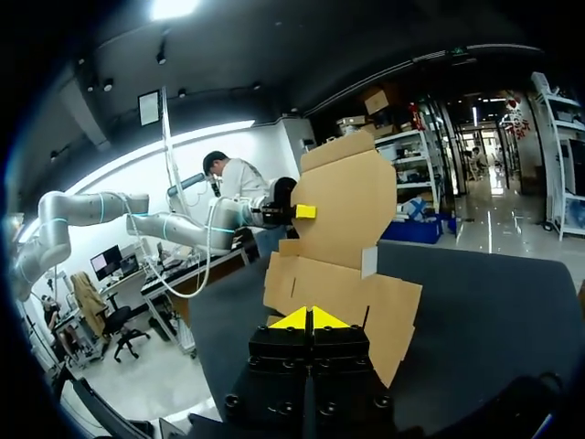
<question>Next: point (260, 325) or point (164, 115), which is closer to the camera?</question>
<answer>Point (260, 325).</answer>
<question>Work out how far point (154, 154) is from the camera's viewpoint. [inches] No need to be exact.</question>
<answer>89 in.</answer>
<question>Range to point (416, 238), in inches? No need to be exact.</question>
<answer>86 in.</answer>
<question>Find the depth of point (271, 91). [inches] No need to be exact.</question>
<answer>122 in.</answer>
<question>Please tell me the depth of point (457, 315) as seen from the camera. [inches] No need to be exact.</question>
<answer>10 in.</answer>
